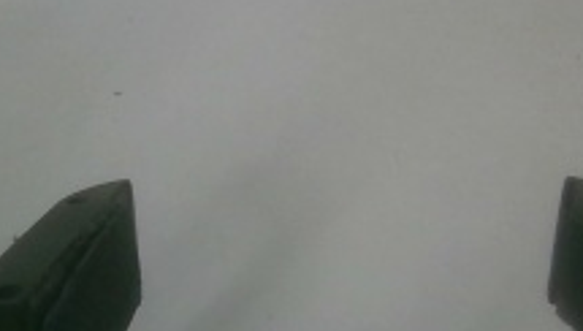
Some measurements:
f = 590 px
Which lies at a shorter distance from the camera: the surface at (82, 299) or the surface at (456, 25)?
The surface at (82, 299)
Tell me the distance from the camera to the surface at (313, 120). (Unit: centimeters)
Approximately 19.7 centimetres
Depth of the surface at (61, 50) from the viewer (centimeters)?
Approximately 18.9 centimetres
